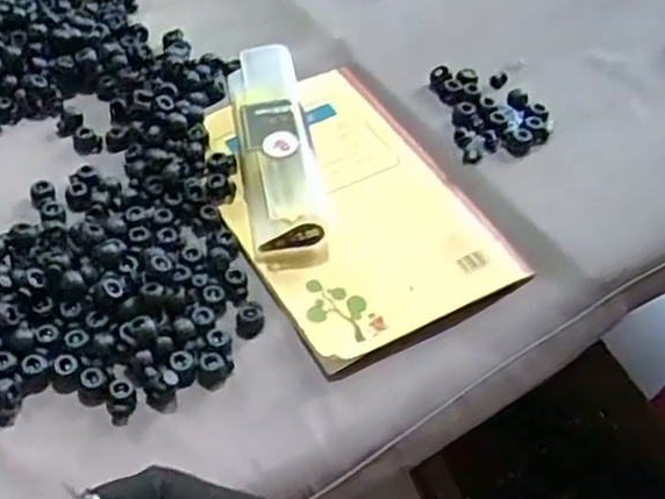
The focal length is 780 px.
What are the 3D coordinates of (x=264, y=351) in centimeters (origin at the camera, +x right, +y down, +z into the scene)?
(-3.7, 5.6, 42.5)

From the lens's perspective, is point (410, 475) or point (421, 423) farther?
point (410, 475)

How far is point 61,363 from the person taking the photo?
1.280ft

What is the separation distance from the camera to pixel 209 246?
0.46 m

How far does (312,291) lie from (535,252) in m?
0.14

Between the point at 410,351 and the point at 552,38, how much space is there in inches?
11.67

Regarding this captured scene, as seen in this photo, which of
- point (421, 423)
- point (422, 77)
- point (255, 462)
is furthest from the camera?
point (422, 77)

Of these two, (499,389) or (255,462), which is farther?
(499,389)

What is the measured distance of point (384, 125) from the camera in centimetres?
54.3

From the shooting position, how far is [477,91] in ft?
1.83

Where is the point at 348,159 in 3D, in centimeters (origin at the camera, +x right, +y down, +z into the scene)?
(1.0, -6.0, 52.9)

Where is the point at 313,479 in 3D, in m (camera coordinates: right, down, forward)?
(-0.010, 0.113, 0.385)

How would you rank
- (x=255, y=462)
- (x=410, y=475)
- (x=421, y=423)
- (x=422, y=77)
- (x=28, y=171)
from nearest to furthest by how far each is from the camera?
(x=255, y=462) < (x=421, y=423) < (x=28, y=171) < (x=422, y=77) < (x=410, y=475)

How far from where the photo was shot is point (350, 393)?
1.371 feet

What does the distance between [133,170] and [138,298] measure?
0.358ft

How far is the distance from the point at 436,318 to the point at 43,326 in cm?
21.7

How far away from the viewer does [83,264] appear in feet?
1.42

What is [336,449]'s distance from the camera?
1.293 ft

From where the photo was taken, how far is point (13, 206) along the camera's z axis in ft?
1.53

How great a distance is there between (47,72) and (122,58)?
0.06 meters

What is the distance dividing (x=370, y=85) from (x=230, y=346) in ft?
0.81

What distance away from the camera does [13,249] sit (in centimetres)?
43.1
